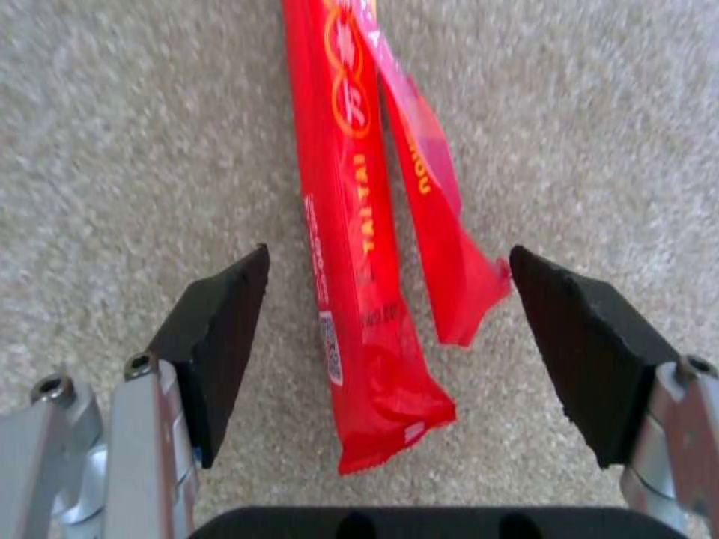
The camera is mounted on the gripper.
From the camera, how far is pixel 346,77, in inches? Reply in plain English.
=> From where the picture was taken, pixel 346,77 is about 5.4in away.
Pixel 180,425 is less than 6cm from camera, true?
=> no
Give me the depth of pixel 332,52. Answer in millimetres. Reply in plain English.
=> Pixel 332,52 is at a depth of 136mm.
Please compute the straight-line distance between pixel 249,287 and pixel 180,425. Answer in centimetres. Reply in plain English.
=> Measured point to point, pixel 249,287 and pixel 180,425 are 4.5cm apart.
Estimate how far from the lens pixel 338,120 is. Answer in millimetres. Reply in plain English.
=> Along the camera's viewing axis, pixel 338,120 is 138mm out.
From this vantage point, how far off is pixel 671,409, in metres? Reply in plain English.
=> The range from the camera to pixel 671,409 is 0.076m.
